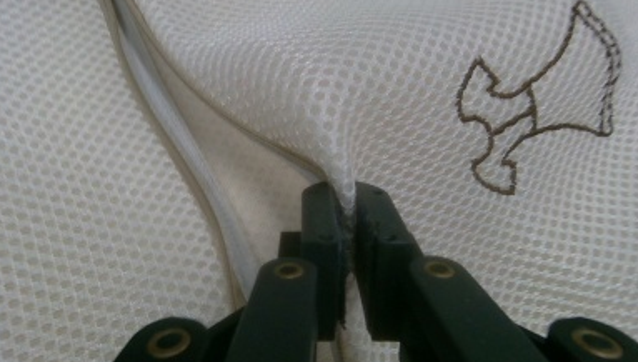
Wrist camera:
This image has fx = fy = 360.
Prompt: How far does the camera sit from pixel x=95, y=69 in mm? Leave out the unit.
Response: 137

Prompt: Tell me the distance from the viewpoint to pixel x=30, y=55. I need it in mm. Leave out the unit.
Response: 126

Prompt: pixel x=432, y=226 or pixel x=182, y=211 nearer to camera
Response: pixel x=182, y=211

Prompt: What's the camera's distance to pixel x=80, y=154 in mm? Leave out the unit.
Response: 115

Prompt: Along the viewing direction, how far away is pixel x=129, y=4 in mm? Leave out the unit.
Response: 145

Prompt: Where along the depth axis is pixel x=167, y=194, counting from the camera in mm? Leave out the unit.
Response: 119

